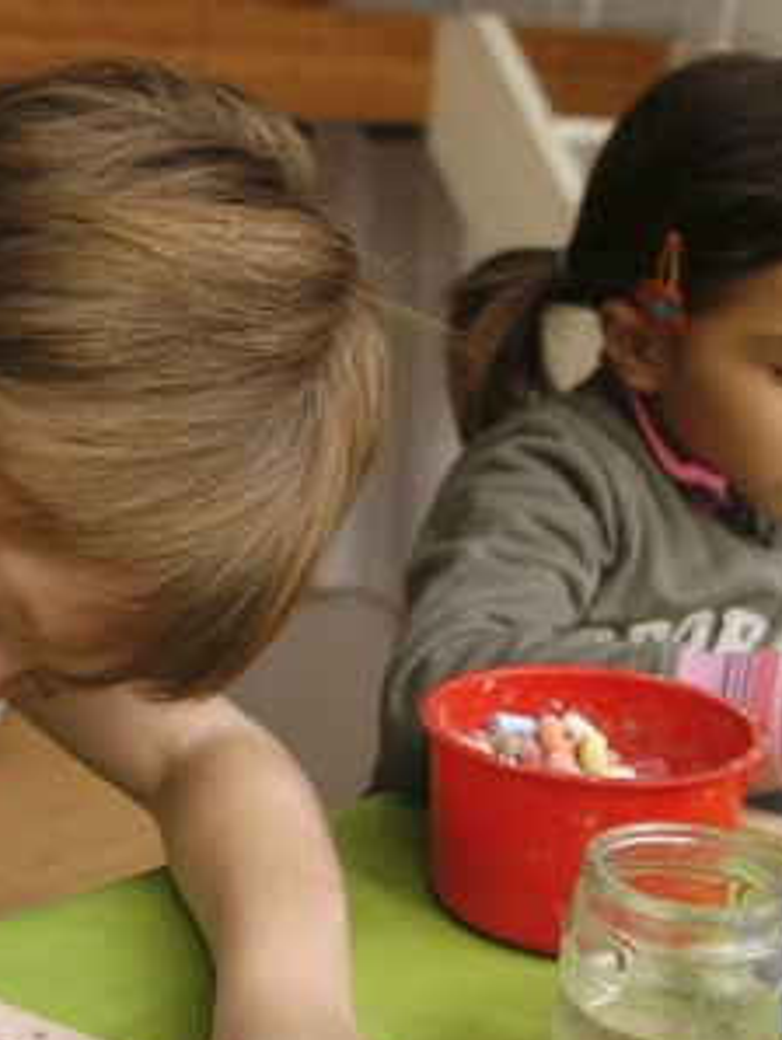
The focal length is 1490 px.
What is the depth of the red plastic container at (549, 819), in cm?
65.0
